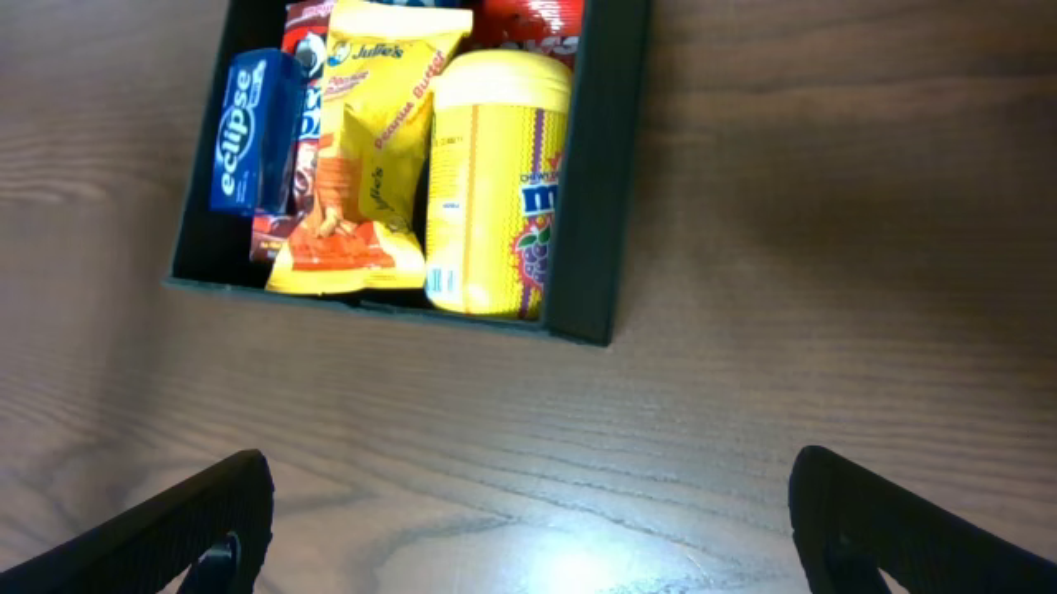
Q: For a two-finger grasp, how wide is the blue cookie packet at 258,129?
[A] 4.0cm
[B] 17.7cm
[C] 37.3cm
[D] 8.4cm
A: A
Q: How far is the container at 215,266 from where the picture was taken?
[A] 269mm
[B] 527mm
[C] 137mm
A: A
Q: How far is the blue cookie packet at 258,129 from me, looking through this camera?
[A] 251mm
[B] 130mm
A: A
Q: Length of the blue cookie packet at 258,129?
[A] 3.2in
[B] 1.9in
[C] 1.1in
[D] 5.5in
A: A
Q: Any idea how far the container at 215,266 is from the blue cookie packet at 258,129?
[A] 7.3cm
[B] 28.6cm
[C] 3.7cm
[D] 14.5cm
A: A
